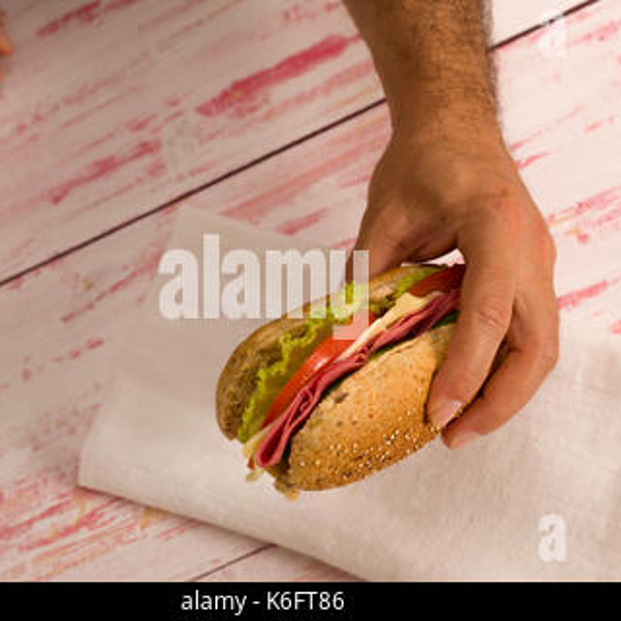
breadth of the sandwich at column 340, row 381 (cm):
8
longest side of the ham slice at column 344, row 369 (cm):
11
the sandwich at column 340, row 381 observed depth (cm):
52
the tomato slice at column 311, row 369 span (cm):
7
